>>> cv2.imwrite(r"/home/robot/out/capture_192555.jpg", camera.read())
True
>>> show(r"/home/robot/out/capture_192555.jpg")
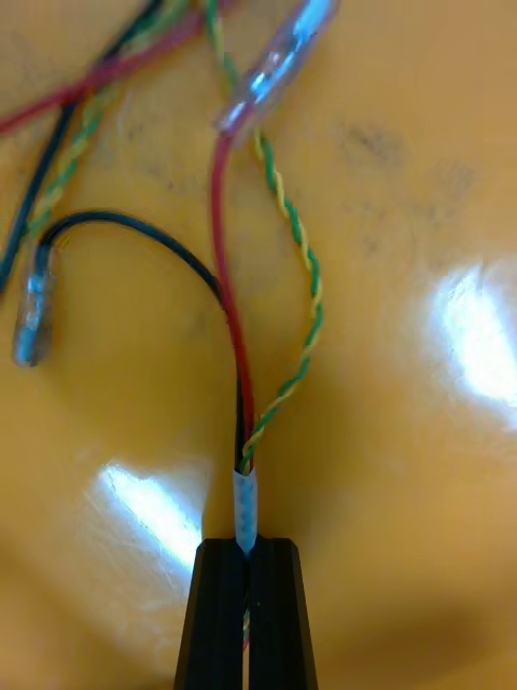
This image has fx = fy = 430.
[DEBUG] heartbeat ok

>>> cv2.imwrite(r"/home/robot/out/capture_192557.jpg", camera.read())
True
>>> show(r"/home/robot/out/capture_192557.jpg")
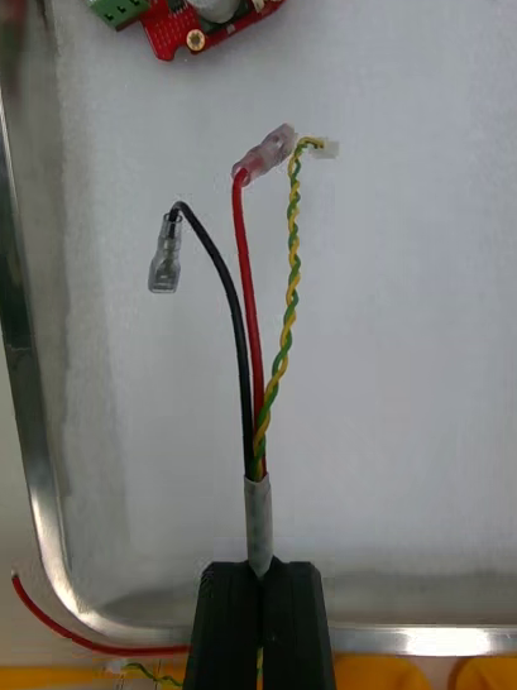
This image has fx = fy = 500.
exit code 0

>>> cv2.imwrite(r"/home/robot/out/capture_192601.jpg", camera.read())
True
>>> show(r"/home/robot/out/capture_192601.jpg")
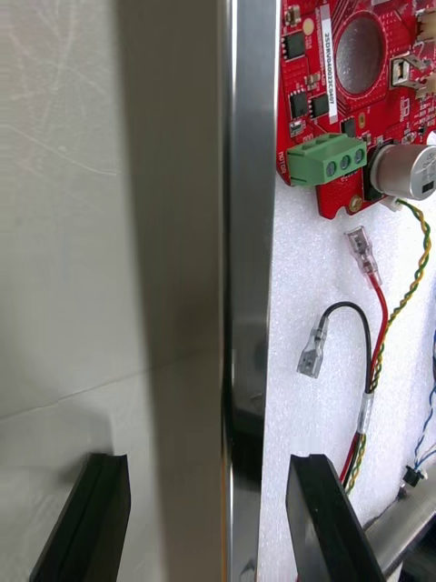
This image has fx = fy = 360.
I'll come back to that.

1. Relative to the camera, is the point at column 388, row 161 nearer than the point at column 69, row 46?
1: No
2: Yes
1: No
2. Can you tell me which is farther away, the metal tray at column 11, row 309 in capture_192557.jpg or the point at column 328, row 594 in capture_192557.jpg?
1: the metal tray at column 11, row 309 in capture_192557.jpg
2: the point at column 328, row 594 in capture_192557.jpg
2: the point at column 328, row 594 in capture_192557.jpg
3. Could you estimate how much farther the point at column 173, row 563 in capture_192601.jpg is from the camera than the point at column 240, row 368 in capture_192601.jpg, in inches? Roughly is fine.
2 in
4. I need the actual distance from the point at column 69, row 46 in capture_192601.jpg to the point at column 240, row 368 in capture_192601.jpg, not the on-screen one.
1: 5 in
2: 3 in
2: 3 in
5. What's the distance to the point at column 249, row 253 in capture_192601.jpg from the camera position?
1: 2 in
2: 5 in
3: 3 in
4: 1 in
3: 3 in
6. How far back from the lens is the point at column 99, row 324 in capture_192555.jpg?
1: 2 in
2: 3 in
2: 3 in
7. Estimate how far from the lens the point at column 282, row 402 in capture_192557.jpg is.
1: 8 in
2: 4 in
1: 8 in
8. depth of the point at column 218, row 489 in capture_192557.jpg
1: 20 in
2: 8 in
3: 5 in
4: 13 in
2: 8 in
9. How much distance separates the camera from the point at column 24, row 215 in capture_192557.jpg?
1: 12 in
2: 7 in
2: 7 in
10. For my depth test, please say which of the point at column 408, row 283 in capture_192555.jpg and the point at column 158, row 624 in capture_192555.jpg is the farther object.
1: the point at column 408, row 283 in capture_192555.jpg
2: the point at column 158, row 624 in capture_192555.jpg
2: the point at column 158, row 624 in capture_192555.jpg
